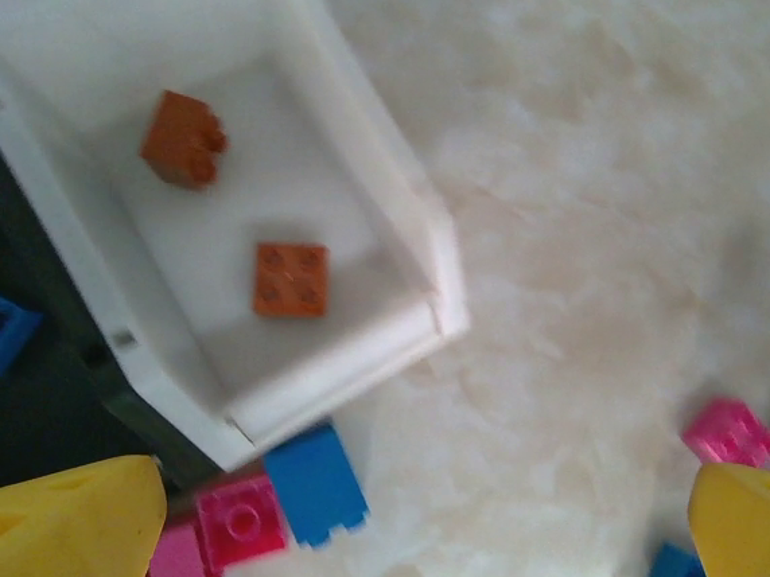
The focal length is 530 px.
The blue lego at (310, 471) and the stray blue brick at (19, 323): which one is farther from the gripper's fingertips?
the stray blue brick
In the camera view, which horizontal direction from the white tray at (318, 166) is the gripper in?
right
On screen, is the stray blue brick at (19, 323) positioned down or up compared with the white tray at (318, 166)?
down
